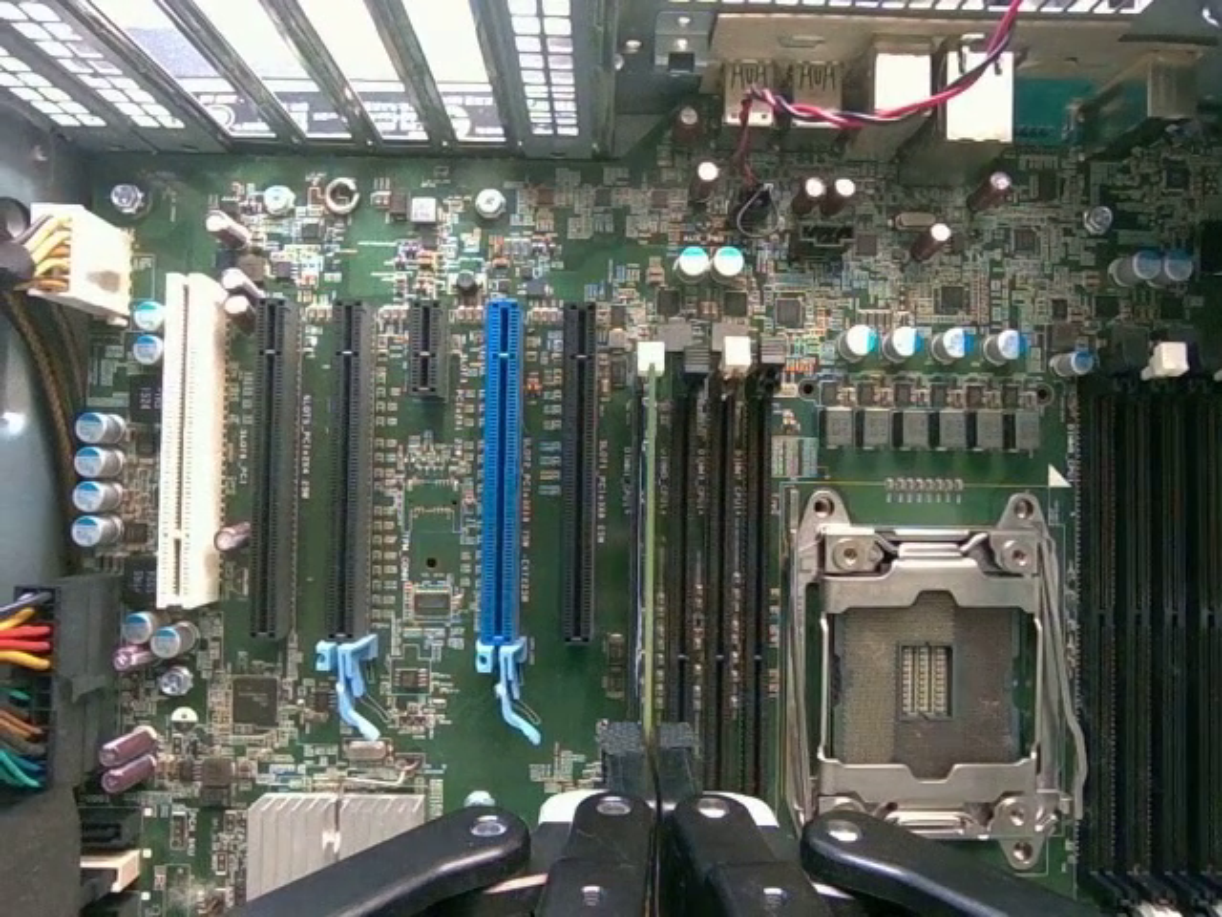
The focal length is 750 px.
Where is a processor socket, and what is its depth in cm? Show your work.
Position in the image: (927, 658)
Opposite edges: (787, 675), (1060, 683)
Size in pixels = sqrt((1060 - 787)^2 + (683 - 675)^2) = 273 px
Real size: about 7.7 cm
Depth = focal length * real size / size in pixels = 750 * 7.7 / 273 = 21.2 cm
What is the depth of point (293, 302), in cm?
20.4
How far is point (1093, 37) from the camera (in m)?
0.18
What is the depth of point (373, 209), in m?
0.21
